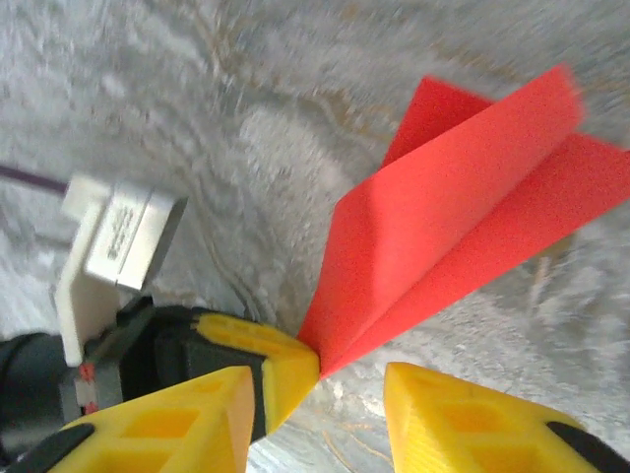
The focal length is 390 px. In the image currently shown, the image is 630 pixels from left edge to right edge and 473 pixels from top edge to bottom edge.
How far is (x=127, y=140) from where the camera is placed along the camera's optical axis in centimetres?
27.7

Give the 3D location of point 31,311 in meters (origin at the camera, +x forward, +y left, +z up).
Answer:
(0.403, 0.302, -0.079)

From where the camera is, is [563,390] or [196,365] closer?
[563,390]

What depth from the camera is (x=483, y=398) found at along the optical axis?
0.071m

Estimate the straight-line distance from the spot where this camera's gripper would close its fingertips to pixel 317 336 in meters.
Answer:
0.101

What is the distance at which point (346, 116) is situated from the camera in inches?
7.00

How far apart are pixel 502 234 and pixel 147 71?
0.243 m

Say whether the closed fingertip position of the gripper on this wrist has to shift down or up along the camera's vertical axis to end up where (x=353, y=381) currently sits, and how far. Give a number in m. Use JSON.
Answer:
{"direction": "down", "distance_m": 0.035}

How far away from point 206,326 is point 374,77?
0.137 metres

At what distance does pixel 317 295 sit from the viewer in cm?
19.3

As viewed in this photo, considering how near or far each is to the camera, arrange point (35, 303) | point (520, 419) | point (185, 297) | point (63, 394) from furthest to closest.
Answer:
point (35, 303), point (185, 297), point (63, 394), point (520, 419)

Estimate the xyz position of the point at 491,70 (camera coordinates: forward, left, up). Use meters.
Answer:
(0.142, -0.065, 0.062)

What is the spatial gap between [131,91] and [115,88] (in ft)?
0.068

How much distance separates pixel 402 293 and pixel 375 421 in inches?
2.83

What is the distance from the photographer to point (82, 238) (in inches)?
5.84

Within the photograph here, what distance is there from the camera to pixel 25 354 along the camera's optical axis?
163 millimetres

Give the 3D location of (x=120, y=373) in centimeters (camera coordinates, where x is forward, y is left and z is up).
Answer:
(13.4, 6.9, -4.8)

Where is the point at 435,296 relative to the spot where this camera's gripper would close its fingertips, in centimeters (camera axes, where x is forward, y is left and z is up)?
(6.5, -4.8, 1.1)

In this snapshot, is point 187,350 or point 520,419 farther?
point 187,350

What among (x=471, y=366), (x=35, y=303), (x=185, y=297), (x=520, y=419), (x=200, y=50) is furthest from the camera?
(x=35, y=303)

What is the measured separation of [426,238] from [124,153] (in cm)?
23.7

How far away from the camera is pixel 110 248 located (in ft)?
0.487

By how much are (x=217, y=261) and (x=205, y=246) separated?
0.014 metres

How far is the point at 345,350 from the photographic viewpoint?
0.588 ft

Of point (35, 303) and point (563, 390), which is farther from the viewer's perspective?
point (35, 303)

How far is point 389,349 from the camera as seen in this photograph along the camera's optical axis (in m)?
0.176

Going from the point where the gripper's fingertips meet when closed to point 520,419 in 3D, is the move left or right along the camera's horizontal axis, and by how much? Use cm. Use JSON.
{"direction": "right", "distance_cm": 3.3}
